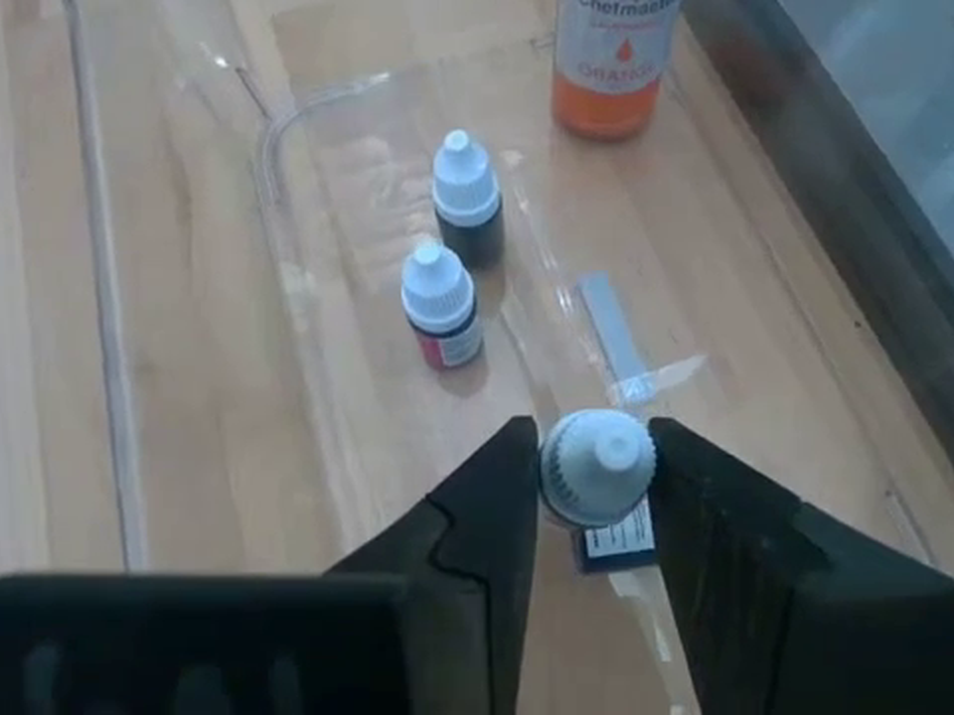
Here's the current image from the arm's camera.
[request] Quick check: width of the white cap @ [464, 191]? (Unit: centimetres)
[reply] 1.6 centimetres
[request] Measure longest side of the white cap @ [464, 191]. (Unit: centimetres)
[reply] 2.4 centimetres
[request] How far off is the bottle @ [615, 32] from the white cap @ [464, 191]? (Unit: centimetres)
[reply] 5.7 centimetres
